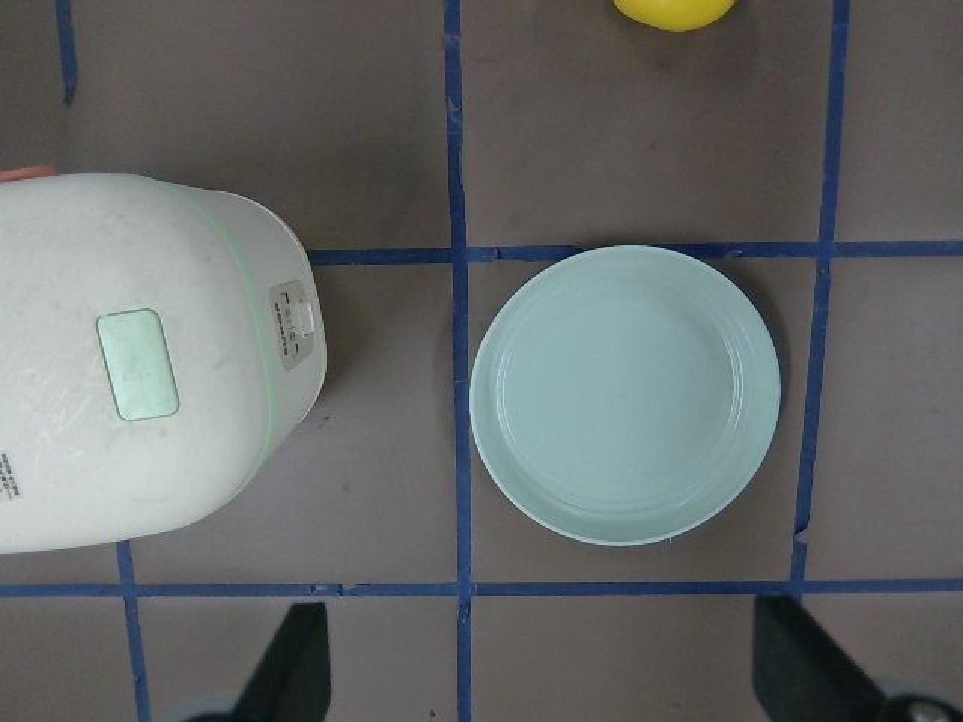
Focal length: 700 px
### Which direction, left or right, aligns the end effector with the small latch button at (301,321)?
Left

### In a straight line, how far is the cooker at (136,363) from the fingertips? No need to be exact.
21 centimetres

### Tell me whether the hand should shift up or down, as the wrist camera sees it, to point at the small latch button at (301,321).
Up

